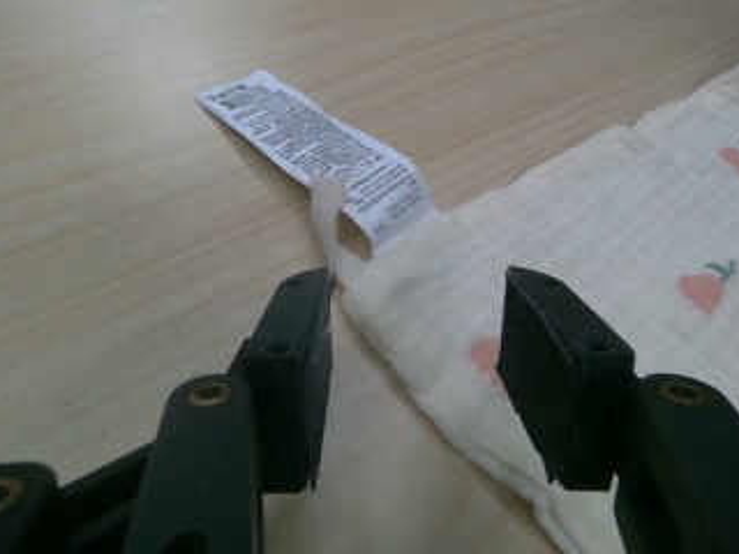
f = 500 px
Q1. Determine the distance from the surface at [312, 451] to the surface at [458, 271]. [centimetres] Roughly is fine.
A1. 9 centimetres

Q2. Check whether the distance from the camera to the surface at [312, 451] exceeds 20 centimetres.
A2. no

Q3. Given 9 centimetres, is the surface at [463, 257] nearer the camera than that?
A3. no

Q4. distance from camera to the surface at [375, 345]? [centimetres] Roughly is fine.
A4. 14 centimetres

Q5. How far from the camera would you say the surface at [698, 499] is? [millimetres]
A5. 47 millimetres

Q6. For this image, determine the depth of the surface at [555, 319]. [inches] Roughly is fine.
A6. 3 inches

